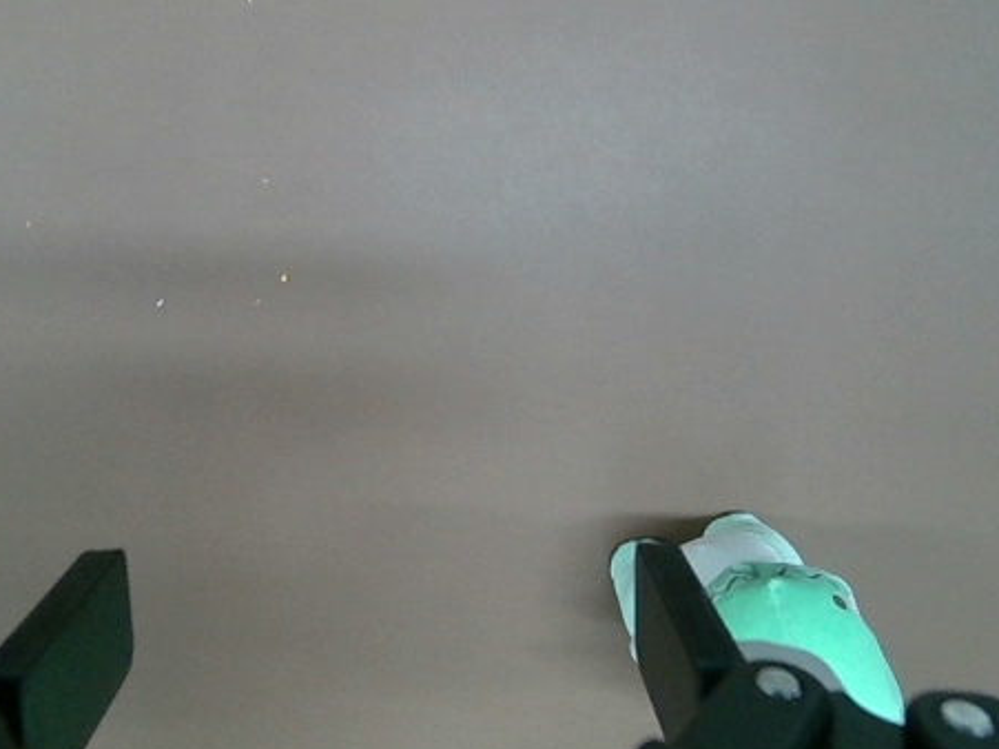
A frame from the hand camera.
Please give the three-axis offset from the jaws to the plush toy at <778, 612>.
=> right by 17.2 centimeters, down by 13.8 centimeters and forward by 22.0 centimeters
